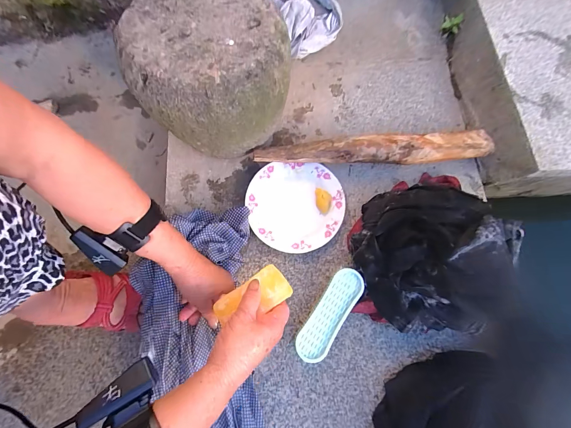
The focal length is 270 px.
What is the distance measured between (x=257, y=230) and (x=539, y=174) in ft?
1.64

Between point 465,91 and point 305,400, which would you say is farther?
point 465,91

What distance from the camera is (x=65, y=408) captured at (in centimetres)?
47.6

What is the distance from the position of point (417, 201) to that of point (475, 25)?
0.49m

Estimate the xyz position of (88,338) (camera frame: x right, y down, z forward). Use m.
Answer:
(-0.364, 0.231, 0.507)

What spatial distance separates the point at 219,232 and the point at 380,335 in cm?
31.3

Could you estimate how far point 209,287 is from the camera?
0.39 m

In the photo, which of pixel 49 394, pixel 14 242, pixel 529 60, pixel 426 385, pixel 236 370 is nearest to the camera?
pixel 14 242

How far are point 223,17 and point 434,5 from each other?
57.8 centimetres

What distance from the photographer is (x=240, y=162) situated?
527 mm

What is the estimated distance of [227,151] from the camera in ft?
1.50

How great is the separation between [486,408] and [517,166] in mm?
393

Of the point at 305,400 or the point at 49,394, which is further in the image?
the point at 49,394

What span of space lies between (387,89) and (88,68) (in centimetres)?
70.0

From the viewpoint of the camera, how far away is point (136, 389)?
268 mm

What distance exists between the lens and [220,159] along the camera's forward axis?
0.52m

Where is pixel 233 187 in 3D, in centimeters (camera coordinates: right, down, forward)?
(-9.6, -5.0, 51.0)

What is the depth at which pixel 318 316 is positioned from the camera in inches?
16.77

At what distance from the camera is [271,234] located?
476 mm

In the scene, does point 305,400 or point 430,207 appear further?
point 305,400

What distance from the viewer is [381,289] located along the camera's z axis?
414 millimetres

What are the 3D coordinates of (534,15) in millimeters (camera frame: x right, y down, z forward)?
(516, -412, 569)

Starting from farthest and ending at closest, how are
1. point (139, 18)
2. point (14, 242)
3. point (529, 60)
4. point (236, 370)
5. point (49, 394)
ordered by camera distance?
point (529, 60) → point (49, 394) → point (139, 18) → point (236, 370) → point (14, 242)
